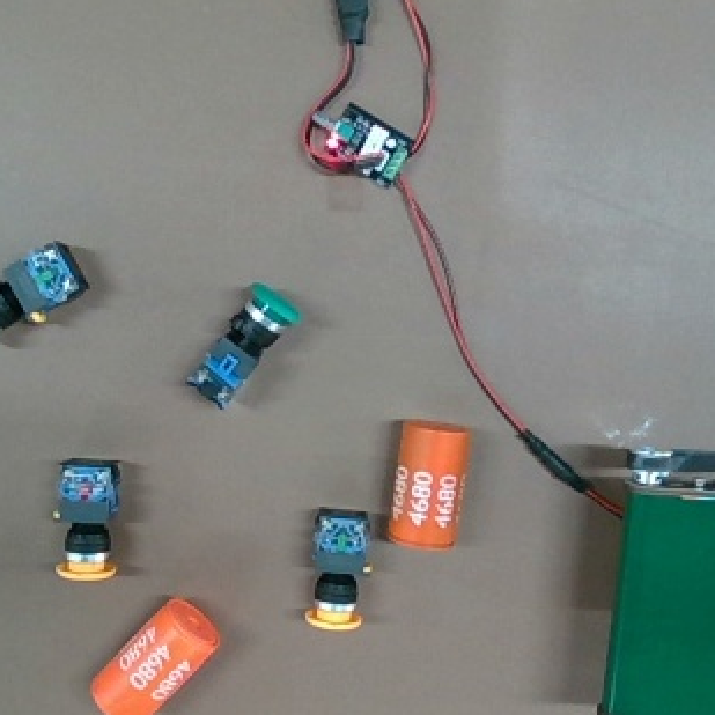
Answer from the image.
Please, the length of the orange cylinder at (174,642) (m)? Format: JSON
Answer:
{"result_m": 0.092}
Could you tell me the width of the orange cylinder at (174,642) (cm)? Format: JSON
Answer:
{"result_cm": 4.6}
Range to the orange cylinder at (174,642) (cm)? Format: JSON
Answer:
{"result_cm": 59.0}
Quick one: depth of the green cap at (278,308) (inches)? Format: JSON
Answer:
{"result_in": 22.2}
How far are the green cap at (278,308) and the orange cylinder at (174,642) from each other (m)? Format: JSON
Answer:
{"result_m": 0.228}
